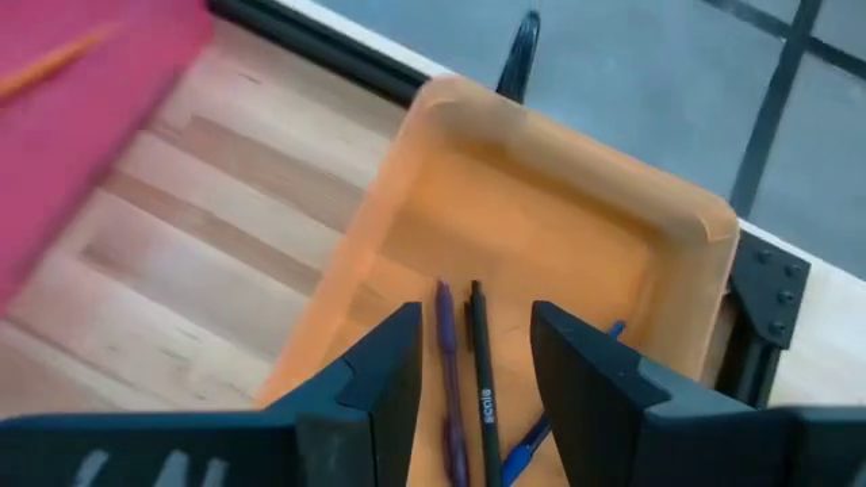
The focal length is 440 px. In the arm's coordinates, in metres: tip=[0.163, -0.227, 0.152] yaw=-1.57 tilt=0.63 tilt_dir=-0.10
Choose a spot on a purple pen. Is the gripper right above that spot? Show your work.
Purple pen: pixel (449, 365)
Spot straight below the gripper: (438, 347)
Offset right in the image ≈ 0.007 m
Offset up in the image ≈ -0.011 m
Image right, in the arm's axes = (cos(yaw), sin(yaw)) = (cos(-1.57), sin(-1.57)) = (0.001, -1.000)
Image up, in the arm's axes = (-sin(yaw), cos(yaw)) = (1.000, 0.001)
Move = offset right × image right + offset up × image up = 0.007 × (0.001, -1.000) + (-0.011) × (1.000, 0.001) = (-0.011, -0.007) m
New position = tip + move = (0.163, -0.227) + (-0.011, -0.007) = (0.152, -0.234) m
Length of the move = √((-0.011)² + (-0.007)²) = 0.013 m
Lined up (within 0.02 m)? 0.013 < 0.02, so yes
